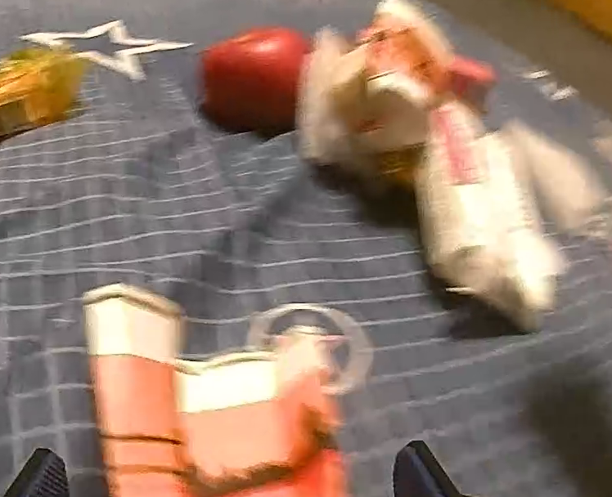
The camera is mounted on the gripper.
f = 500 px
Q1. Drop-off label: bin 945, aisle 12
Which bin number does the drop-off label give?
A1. The label gives bin 945.

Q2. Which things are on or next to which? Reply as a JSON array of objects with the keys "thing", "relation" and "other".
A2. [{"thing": "round red object", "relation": "on", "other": "dark blue cloth"}, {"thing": "round red object", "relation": "next to", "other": "blurry white and pink items"}, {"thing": "orange-red and white object", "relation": "on", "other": "dark blue cloth"}]

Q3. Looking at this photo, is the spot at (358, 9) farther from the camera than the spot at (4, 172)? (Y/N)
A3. Y

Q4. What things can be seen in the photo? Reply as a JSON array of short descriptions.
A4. ["dark blue cloth with pale lines", "round red object", "yellow-orange object", "white star outline", "blurry white and pink items", "orange-red and white object", "pale ring", "two dark gripper tips"]

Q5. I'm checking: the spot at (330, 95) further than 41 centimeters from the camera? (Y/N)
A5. N

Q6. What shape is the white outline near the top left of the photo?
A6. A star.

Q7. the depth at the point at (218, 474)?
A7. Roughly 11.5 centimeters.

